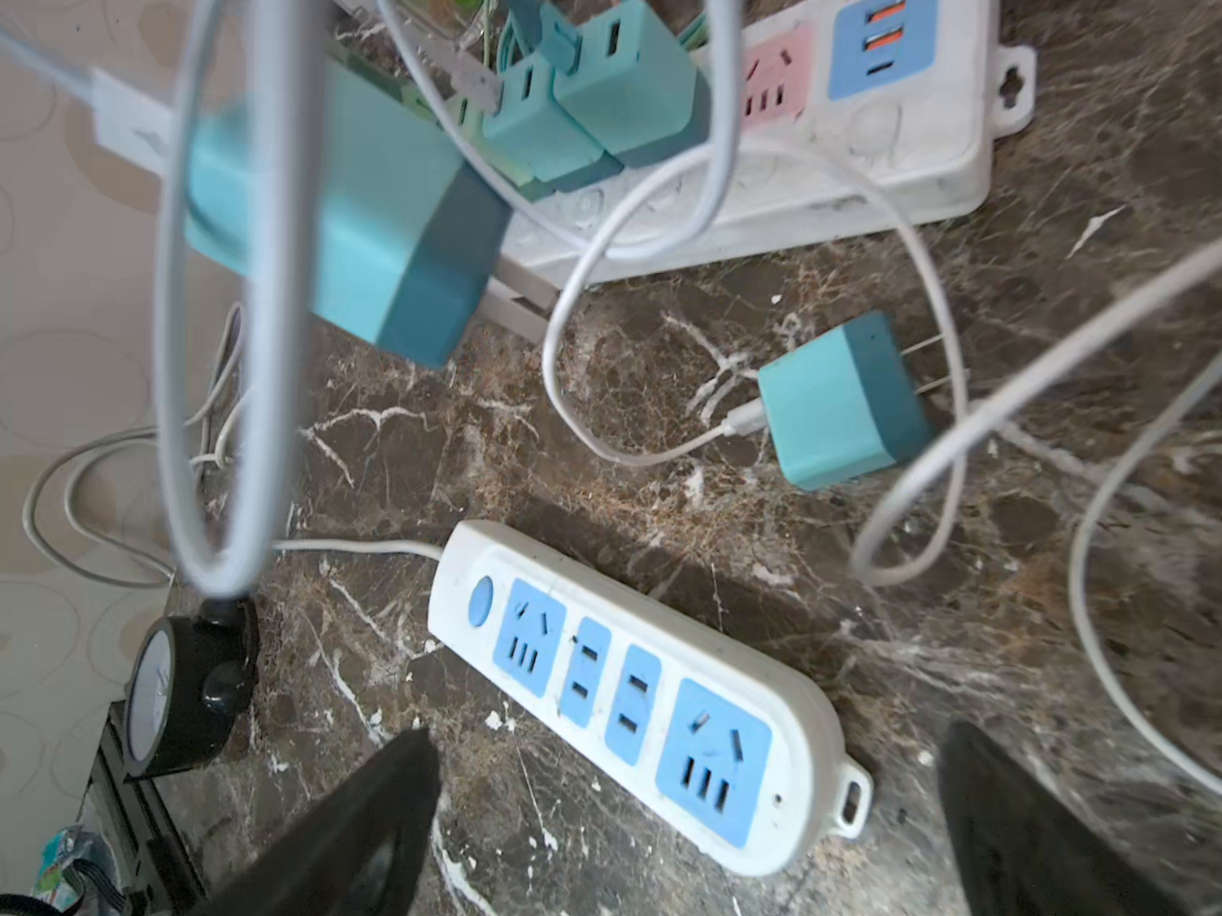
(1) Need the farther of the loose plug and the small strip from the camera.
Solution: the small strip
